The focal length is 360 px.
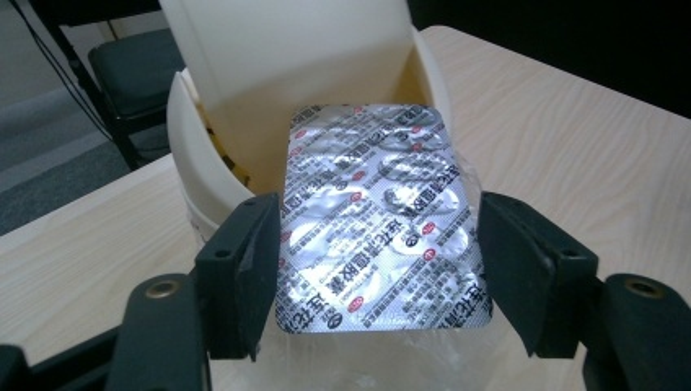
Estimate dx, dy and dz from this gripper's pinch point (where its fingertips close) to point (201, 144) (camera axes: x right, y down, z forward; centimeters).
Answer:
(-6.5, -2.7, 2.2)

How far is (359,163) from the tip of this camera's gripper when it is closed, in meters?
0.019

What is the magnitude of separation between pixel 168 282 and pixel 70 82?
130.5 centimetres

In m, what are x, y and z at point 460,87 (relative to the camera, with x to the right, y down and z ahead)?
(0.146, -0.139, 0.451)

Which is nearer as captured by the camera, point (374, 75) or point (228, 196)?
point (228, 196)

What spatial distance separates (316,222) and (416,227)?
2.8 cm

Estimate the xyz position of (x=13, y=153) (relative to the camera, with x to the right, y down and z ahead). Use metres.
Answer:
(-1.113, -0.141, 1.178)

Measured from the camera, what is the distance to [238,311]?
0.068 meters

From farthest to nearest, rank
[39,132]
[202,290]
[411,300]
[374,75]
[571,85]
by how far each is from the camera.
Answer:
[39,132] > [571,85] > [374,75] > [411,300] > [202,290]

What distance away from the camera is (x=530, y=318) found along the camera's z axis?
2.92 inches

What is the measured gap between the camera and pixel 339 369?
22.9cm

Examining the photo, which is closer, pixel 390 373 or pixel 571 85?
pixel 390 373

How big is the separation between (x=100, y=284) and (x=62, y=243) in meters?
0.059

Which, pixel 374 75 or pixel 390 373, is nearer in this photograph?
pixel 374 75

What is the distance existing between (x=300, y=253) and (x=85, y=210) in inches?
12.03

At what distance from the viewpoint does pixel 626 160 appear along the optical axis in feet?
1.195

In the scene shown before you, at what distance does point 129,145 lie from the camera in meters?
0.895

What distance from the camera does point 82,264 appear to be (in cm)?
27.6

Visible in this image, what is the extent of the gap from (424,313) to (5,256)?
34.8 cm

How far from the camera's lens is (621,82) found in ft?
2.087

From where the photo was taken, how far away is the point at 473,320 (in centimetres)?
8.7

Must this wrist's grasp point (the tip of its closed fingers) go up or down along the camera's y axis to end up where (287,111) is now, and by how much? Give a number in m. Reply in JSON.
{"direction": "up", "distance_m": 0.044}

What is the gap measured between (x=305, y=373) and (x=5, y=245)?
10.55 inches

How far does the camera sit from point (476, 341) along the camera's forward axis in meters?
0.243

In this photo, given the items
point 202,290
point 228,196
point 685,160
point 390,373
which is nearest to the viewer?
point 202,290

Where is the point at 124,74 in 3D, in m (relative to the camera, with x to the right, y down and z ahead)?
(-0.540, -0.298, 0.858)

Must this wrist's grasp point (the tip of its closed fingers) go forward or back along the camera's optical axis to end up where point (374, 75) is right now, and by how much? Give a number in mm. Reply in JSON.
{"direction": "forward", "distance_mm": 45}
